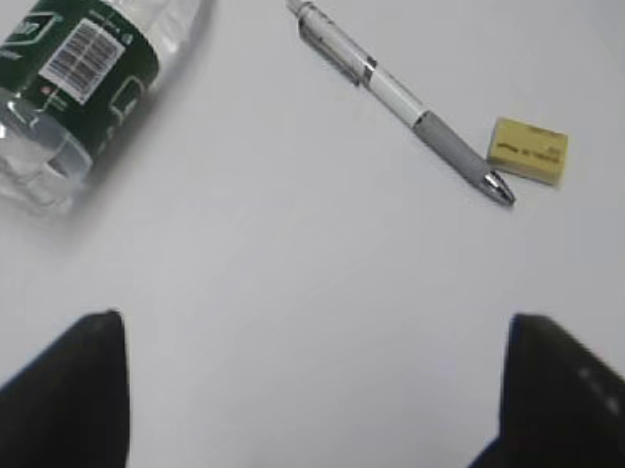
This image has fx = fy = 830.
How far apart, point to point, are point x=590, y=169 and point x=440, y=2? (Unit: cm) 11.1cm
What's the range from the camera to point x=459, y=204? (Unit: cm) 36.7cm
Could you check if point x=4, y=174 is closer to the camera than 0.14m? no
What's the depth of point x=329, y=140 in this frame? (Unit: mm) 377mm
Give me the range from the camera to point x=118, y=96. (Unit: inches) 13.0in
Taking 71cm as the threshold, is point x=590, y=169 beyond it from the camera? no
